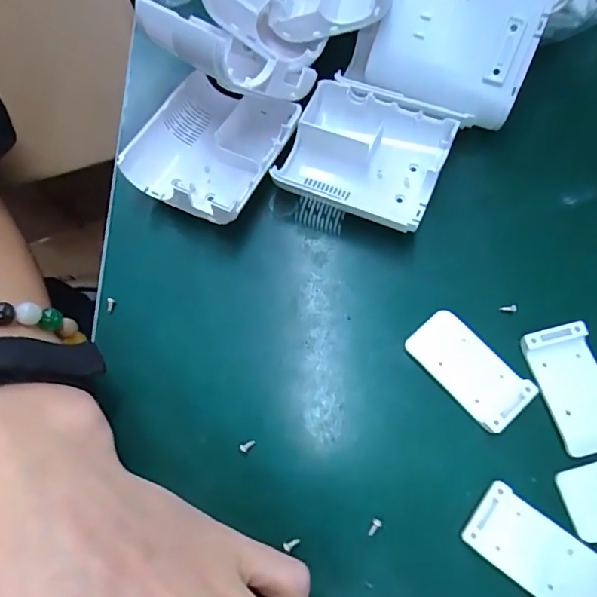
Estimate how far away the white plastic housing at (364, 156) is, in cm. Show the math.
Edges: (297, 127), (438, 178)
Actual size ≈ 8.0 cm
Apparent size = √((438 - 297)² + (178 - 127)²) = 150 px
Focal length ≈ 490 px
Distance = focal length × actual size / apparent size = 490 × 8.0 / 150 = 26.1 cm
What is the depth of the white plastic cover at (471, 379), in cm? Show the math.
Edges: (425, 322), (518, 415)
Actual size ≈ 6.0 cm
Apparent size = √((518 - 425)² + (415 - 322)²) = 132 px
Distance = focal length × actual size / apparent size = 490 × 6.0 / 132 = 22.3 cm
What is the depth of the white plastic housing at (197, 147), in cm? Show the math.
Edges: (278, 99), (198, 217)
Actual size ≈ 7.7 cm
Apparent size = √((278 - 198)² + (217 - 99)²) = 143 px
Distance = focal length × actual size / apparent size = 490 × 7.7 / 143 = 26.4 cm
